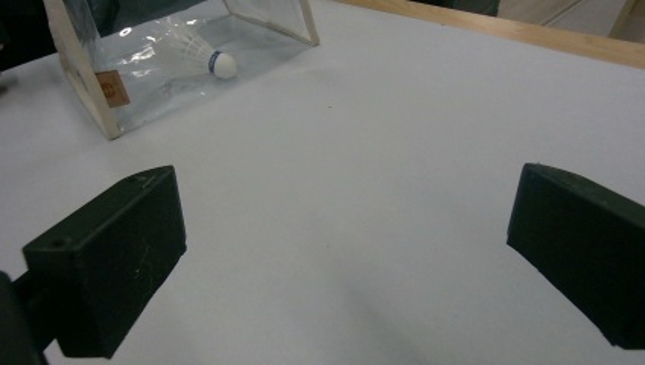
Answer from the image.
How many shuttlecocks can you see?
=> Just one
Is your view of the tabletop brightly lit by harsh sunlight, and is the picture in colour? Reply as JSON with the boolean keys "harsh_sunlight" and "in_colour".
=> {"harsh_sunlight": false, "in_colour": true}
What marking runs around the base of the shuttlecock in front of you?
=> A blue band
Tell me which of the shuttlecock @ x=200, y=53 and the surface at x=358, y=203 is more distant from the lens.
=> shuttlecock @ x=200, y=53
